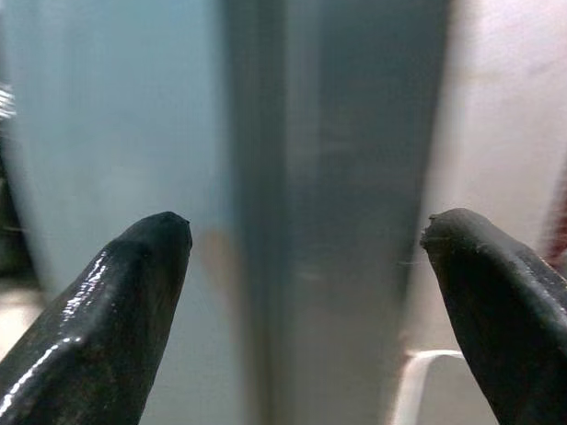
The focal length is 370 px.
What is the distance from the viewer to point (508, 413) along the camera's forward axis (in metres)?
0.070

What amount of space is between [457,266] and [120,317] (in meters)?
0.069

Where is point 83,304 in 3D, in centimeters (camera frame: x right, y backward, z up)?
(-3.4, -6.4, -1.6)

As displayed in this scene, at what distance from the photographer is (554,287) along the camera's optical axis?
64mm

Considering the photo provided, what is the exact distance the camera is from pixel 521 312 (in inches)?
2.50

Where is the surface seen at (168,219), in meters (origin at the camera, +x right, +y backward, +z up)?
(-0.029, -0.095, -0.002)

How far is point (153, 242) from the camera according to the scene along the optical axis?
0.076 metres

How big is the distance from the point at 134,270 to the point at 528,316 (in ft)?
0.225

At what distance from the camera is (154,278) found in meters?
0.072

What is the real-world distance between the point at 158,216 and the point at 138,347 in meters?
0.040

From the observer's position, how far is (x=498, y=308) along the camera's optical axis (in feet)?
0.226

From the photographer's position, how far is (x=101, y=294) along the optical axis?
64mm

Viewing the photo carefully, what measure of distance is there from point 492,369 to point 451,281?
20 mm

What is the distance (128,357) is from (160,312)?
0.015m

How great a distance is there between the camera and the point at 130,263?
0.068 m

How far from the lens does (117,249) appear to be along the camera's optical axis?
0.239 ft

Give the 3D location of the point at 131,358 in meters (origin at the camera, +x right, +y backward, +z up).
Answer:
(-0.026, -0.063, -0.025)
